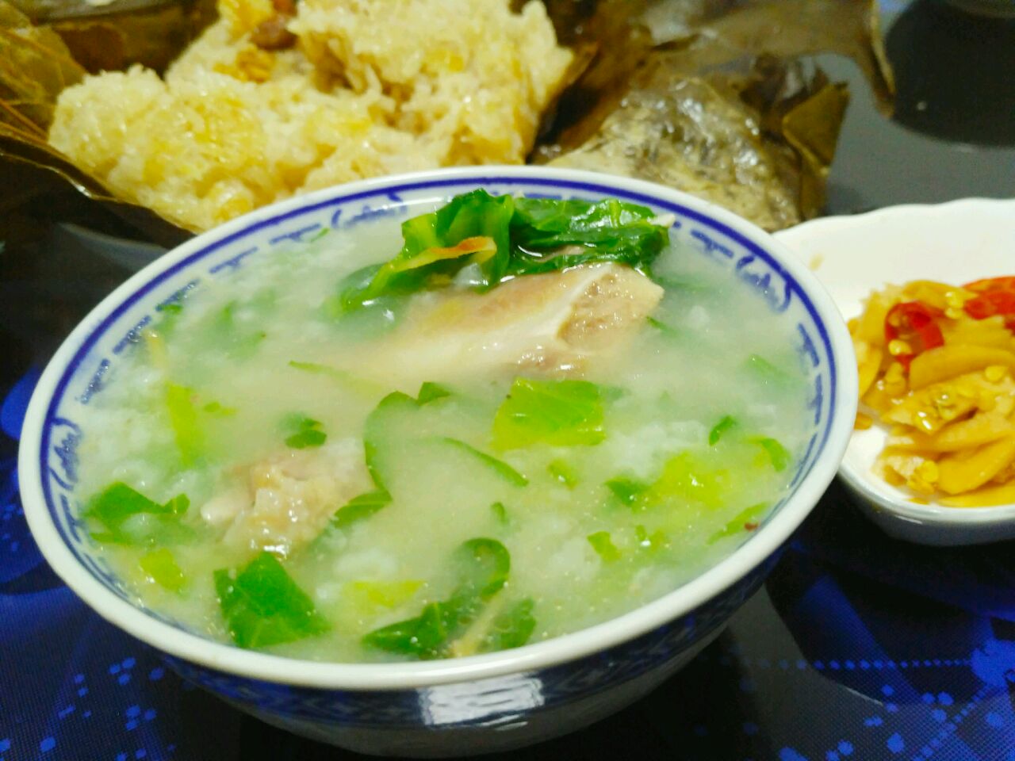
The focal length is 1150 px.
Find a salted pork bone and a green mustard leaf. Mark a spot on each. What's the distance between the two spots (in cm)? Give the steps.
Salted pork bone: pixel (526, 321), depth ≈ 17.7 cm
Green mustard leaf: pixel (511, 245), depth ≈ 19.1 cm
Offset in the image plane ≈ 1.4 cm
Depth offset = 19.1 − 17.7 = 1.4 cm
Total distance = √(offset in the image plane² + depth offset²) = √(1.4² + 1.4²) = 2.0 cm
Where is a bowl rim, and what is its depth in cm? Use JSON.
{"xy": [493, 659], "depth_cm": 12.6}
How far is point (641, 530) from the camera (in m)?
0.147
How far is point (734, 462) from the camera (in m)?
0.155
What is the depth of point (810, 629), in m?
0.180
